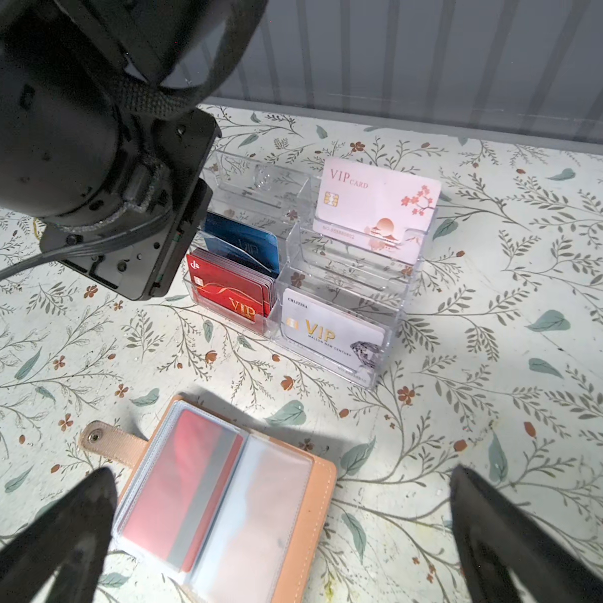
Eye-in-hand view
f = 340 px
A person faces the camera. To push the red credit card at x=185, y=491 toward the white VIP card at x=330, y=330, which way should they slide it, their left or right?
left
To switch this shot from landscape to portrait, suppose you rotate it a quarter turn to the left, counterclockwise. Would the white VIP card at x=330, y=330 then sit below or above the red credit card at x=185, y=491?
above
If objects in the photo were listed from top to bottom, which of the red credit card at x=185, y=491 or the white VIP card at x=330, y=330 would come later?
the red credit card
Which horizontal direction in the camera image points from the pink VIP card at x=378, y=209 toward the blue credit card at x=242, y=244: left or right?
left
